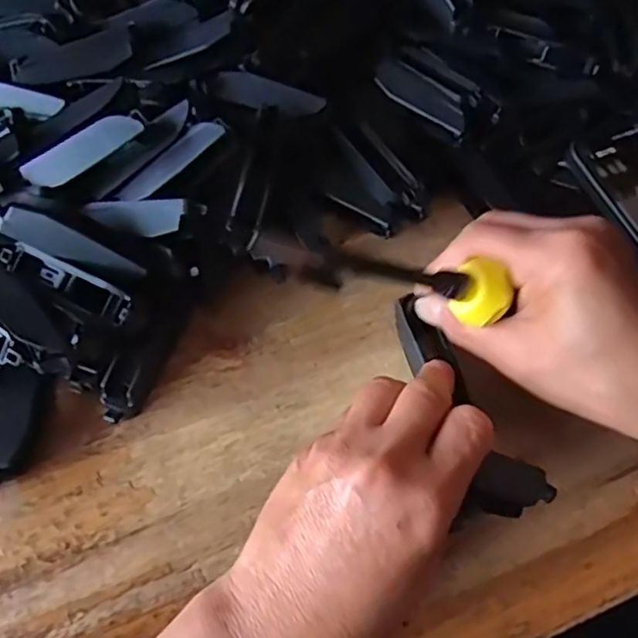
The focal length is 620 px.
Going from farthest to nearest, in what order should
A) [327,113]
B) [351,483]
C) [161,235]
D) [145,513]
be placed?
[327,113]
[161,235]
[145,513]
[351,483]

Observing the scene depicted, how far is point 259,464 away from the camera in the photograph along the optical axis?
281mm

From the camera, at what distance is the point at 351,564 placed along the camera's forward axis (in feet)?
0.67

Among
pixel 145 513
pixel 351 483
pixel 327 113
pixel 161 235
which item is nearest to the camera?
pixel 351 483

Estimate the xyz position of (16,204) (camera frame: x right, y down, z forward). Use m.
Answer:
(-0.140, -0.053, 0.285)

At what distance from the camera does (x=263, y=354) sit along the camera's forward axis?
31.0cm

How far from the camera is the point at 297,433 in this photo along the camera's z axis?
0.949ft

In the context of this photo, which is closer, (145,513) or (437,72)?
(145,513)

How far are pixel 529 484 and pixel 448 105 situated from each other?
21.4 cm

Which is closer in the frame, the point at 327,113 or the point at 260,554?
the point at 260,554

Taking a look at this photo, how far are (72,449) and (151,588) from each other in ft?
0.24

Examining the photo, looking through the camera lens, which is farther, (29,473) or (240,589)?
(29,473)

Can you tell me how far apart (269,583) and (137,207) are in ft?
0.60

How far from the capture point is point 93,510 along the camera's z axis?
0.27 metres

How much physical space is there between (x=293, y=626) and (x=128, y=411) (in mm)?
129

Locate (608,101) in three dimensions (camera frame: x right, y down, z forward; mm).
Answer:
(172, -129, 367)

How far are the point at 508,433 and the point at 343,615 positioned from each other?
0.12 meters

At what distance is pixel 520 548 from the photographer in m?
0.27

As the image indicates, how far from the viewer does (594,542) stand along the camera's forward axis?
0.873 feet

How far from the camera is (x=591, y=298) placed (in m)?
0.23

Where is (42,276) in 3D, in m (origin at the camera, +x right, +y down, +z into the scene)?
(-0.131, -0.020, 0.293)

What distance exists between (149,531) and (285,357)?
4.01 inches

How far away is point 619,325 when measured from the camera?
22.3 centimetres
